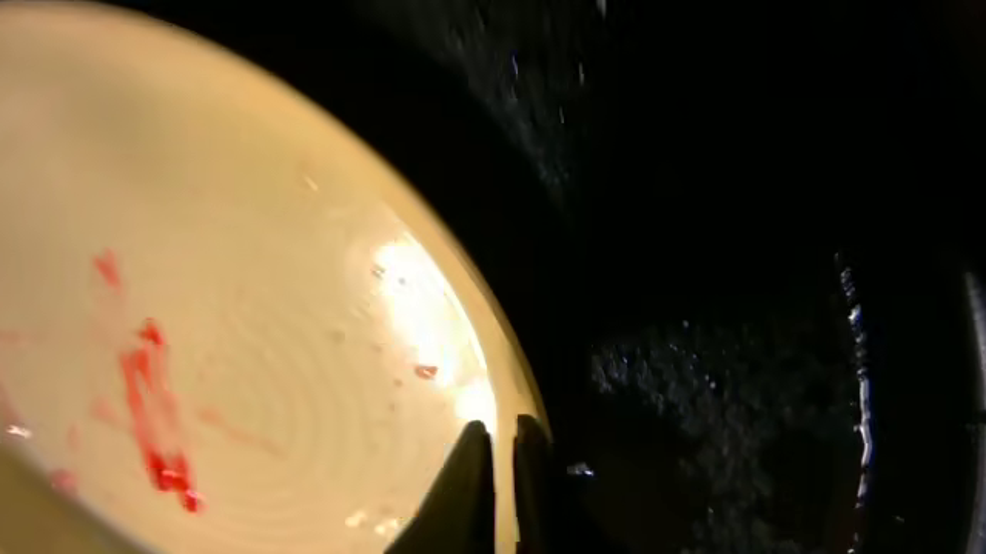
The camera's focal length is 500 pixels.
[INFO] Euclidean distance to the plate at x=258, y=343 from fingertips (centimetres): 6.8
